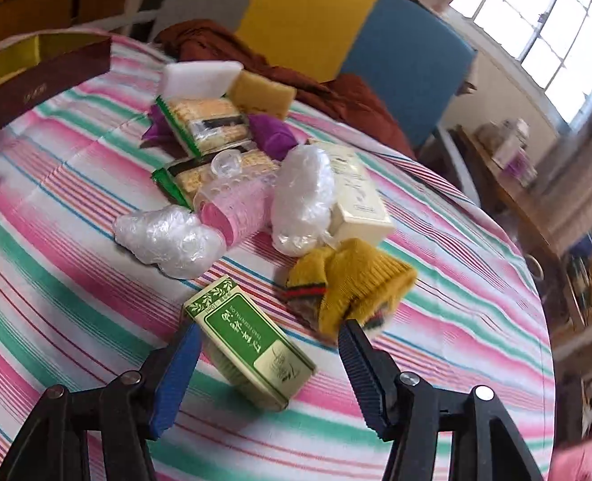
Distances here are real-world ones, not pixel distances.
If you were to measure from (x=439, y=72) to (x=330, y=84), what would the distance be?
0.449m

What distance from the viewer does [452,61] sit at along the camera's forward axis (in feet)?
2.144

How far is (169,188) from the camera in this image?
0.176 metres

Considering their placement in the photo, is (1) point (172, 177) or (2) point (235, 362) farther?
(1) point (172, 177)

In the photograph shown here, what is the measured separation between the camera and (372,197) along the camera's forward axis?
8.06 inches

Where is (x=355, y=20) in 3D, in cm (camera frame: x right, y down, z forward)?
(20.7, -68.5, 64.1)

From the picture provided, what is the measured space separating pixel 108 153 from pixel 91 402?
202mm

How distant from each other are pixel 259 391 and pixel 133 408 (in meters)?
0.064

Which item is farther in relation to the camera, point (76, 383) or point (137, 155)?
point (137, 155)

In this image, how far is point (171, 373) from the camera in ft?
0.245

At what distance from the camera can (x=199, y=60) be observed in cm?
28.6

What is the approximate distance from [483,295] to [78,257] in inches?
16.05

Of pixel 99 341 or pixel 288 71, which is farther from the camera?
pixel 288 71

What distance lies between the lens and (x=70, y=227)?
13.5cm

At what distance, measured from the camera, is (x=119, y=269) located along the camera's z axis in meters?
0.138

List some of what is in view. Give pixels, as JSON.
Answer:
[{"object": "window", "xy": [553, 14]}]

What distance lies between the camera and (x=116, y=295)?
0.420 feet

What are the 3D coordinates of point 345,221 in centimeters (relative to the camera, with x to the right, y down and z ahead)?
(3.2, -1.2, 17.5)
